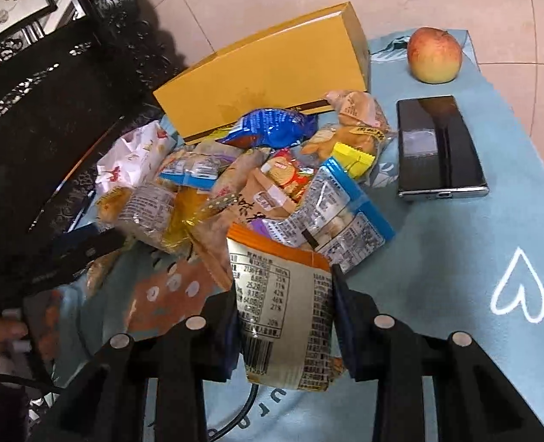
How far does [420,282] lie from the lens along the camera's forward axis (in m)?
0.140

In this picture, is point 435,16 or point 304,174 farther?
point 435,16

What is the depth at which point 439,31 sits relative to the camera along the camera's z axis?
0.219 metres

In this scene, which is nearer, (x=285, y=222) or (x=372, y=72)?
(x=285, y=222)

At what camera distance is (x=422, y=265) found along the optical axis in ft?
0.479

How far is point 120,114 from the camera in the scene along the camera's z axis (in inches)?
21.78

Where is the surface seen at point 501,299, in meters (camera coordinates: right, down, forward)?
(0.129, 0.048, 0.103)

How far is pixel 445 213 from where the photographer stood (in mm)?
158

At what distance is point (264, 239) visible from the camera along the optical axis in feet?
0.332

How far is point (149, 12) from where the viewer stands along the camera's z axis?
0.484 meters

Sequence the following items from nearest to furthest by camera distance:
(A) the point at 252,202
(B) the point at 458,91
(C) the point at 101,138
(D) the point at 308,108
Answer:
1. (A) the point at 252,202
2. (B) the point at 458,91
3. (D) the point at 308,108
4. (C) the point at 101,138

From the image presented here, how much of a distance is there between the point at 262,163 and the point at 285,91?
10.9 cm

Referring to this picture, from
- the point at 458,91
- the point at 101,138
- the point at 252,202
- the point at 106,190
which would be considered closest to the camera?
the point at 252,202

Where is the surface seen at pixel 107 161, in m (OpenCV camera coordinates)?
(-0.300, -0.102, 0.403)

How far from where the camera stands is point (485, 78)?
22.4 cm

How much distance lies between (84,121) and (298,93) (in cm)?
50.4

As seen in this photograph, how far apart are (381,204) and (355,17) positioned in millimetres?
364

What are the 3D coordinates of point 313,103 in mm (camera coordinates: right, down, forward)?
(52, -151, 315)

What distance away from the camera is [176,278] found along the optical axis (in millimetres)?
251

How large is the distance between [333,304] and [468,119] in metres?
0.239

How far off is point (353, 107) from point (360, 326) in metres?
0.230

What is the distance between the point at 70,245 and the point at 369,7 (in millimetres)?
615

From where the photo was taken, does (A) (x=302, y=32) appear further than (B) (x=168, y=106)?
No
